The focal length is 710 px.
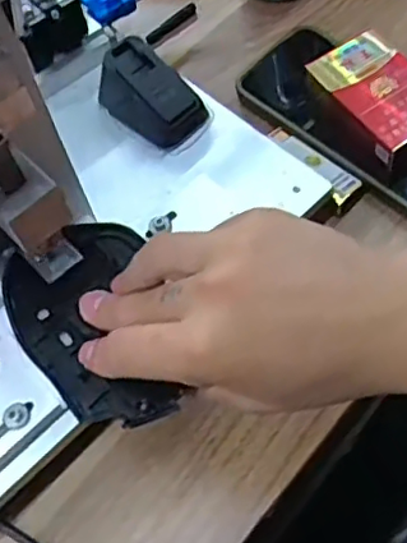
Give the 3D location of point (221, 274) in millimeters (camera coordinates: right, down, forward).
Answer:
(7, 1, 271)

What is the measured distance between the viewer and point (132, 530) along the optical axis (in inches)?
14.30

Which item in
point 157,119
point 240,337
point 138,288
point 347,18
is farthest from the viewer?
point 347,18

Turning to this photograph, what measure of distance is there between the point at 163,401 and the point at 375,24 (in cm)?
34.3

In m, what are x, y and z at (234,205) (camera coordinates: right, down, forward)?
(0.017, -0.037, 0.395)

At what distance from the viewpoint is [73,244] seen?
13.97 inches

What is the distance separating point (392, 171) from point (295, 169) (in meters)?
0.059

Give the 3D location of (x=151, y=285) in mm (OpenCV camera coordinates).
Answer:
(-22, 6, 314)

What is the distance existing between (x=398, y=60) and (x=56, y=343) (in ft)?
0.882

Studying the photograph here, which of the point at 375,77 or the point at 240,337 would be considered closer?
the point at 240,337

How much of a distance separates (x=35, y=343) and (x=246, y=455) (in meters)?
0.120

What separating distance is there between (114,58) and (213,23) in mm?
129

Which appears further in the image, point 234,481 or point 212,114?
point 212,114

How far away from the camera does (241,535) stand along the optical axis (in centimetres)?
35.1

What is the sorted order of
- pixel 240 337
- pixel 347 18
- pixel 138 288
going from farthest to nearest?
pixel 347 18 > pixel 138 288 > pixel 240 337

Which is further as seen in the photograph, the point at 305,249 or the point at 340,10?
the point at 340,10

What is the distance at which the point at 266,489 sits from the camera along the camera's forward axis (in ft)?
1.185

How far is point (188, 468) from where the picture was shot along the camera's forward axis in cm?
37.0

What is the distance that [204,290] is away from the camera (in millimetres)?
273

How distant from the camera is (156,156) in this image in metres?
0.438

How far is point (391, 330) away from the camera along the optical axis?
0.272 meters

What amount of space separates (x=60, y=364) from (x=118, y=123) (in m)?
0.180

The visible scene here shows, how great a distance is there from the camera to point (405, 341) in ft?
0.897
